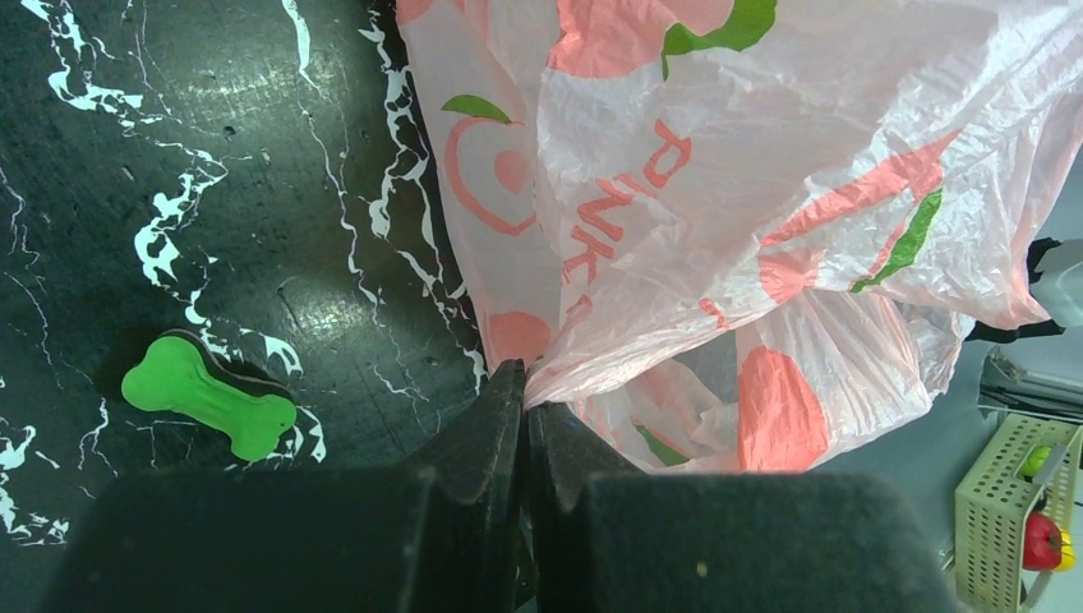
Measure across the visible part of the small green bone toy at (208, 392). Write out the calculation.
Real span ≈ 7.1 cm
Endpoints: (142, 359), (286, 431)
Span in the image = √((286 − 142)² + (431 − 359)²) = 161 px
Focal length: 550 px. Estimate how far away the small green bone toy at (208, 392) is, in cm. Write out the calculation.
Depth = focal length × real span / span in the image = 550 × 7.1 / 161 = 24.3 cm
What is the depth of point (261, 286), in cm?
27.9
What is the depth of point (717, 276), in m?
0.118
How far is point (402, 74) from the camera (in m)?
0.297
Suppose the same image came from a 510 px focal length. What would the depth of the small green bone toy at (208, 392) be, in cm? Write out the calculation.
Depth = focal length × real span / span in the image = 510 × 7.1 / 161 = 22.5 cm
